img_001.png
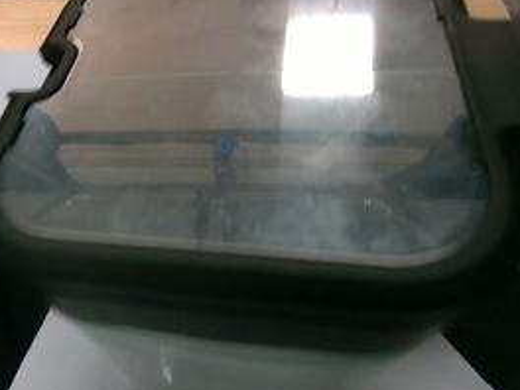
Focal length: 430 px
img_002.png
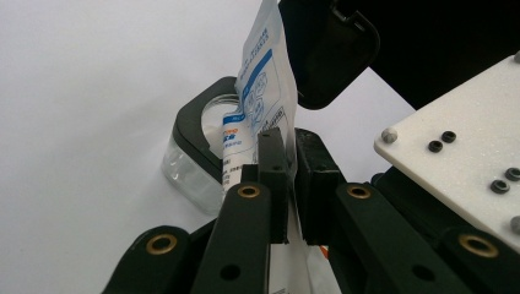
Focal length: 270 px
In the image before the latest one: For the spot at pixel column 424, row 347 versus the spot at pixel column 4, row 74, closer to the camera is the spot at pixel column 424, row 347.
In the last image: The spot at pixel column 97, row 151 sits 216 millimetres from the camera.
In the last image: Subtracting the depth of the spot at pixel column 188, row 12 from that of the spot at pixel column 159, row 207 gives -118 millimetres.
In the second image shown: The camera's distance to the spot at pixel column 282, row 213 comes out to 82 millimetres.
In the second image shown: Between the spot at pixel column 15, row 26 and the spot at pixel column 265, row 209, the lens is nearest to the spot at pixel column 265, row 209.
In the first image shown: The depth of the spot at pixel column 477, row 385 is 125 millimetres.
